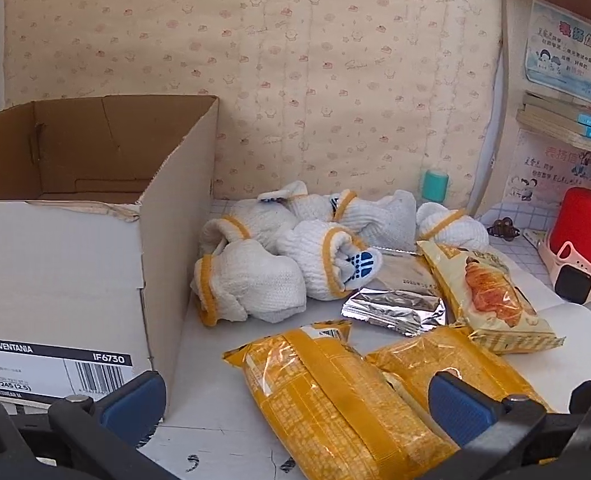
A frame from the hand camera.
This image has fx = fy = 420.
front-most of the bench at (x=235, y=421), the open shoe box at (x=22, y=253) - The open shoe box.
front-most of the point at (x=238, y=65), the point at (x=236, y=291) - The point at (x=236, y=291).
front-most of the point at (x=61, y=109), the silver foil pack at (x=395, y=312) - The silver foil pack at (x=395, y=312).
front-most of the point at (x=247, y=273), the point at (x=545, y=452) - The point at (x=545, y=452).
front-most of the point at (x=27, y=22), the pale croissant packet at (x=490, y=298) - The pale croissant packet at (x=490, y=298).
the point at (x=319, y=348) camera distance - 20 cm.
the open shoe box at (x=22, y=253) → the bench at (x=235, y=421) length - 13 cm.
